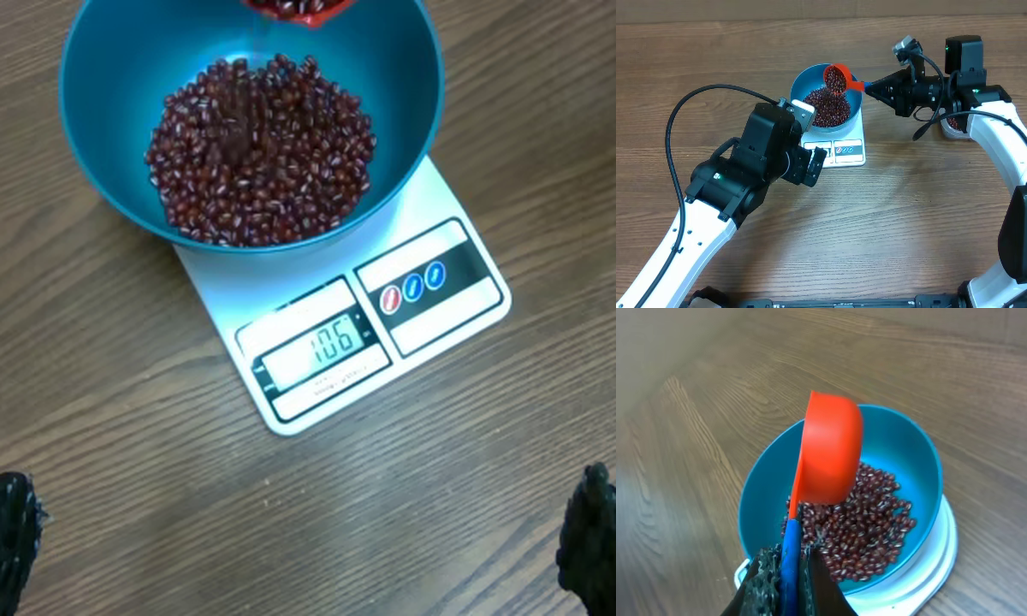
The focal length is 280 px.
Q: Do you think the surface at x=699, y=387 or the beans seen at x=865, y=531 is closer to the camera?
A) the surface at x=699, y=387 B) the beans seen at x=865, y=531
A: B
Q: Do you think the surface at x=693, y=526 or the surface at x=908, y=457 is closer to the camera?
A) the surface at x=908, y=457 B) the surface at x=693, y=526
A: A
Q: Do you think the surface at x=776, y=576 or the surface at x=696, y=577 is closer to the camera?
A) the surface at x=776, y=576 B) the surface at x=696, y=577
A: A
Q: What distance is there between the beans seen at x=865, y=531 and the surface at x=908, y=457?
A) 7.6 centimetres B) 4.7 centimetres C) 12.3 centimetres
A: A
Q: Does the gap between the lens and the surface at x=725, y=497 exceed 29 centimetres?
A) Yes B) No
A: A
